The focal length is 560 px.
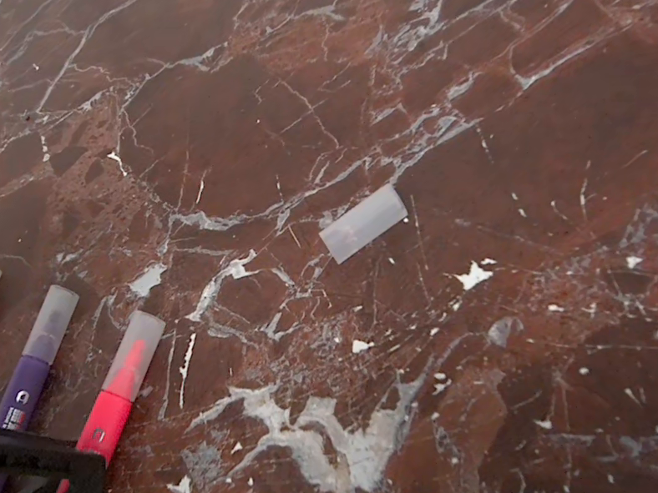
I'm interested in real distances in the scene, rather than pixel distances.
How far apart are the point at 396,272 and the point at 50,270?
0.658 ft

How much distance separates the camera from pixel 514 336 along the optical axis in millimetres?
207

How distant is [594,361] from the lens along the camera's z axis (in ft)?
0.64

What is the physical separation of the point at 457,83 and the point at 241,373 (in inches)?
6.24

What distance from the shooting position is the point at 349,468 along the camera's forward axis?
8.03 inches

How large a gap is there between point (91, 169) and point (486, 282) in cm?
24.6

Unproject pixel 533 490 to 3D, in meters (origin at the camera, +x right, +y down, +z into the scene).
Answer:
(0.062, 0.070, 0.183)

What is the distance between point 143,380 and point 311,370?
8.1 centimetres

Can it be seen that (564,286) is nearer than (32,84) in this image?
Yes

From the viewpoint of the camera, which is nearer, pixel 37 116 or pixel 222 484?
pixel 222 484

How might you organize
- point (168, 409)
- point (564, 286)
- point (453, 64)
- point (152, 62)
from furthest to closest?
point (152, 62) > point (453, 64) > point (168, 409) > point (564, 286)

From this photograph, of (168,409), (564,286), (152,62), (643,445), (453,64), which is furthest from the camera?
(152,62)

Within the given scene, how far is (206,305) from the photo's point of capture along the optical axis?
0.26 meters

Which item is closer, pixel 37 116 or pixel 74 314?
pixel 74 314

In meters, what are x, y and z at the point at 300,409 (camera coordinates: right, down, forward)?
(-0.013, 0.059, 0.220)

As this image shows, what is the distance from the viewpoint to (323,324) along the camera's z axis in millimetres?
233

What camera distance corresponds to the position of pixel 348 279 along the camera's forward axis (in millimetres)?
240

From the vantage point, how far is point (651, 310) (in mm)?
197

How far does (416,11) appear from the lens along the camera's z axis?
30.3 centimetres

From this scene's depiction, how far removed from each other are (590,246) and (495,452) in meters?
0.08

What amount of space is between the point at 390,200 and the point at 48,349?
0.18 metres

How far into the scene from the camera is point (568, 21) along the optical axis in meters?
0.27

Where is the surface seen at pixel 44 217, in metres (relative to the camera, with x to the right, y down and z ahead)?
(-0.177, -0.017, 0.331)
